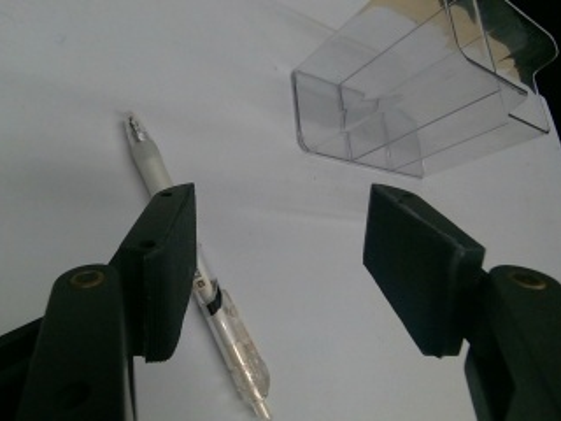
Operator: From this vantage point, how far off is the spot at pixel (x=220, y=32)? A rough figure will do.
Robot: Measured from the camera, the spot at pixel (x=220, y=32) is 221 mm away.
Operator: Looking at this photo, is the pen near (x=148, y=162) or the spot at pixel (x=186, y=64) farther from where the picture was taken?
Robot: Measured from the camera, the farther of the pen near (x=148, y=162) and the spot at pixel (x=186, y=64) is the spot at pixel (x=186, y=64).
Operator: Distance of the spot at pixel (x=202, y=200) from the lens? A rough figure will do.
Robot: From the lens, the spot at pixel (x=202, y=200) is about 185 mm away.
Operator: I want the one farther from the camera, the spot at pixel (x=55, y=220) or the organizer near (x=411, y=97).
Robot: Between the spot at pixel (x=55, y=220) and the organizer near (x=411, y=97), the greater distance from the camera belongs to the organizer near (x=411, y=97).
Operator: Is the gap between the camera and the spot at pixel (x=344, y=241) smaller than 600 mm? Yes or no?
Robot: Yes.
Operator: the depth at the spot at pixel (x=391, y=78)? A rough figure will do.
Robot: The distance between the lens and the spot at pixel (x=391, y=78) is 196 mm.
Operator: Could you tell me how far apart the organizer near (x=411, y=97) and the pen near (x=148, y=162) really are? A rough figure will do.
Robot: The vector from the organizer near (x=411, y=97) to the pen near (x=148, y=162) has a length of 129 mm.
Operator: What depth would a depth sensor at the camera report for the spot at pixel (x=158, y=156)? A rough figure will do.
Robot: The spot at pixel (x=158, y=156) is at a depth of 168 mm.
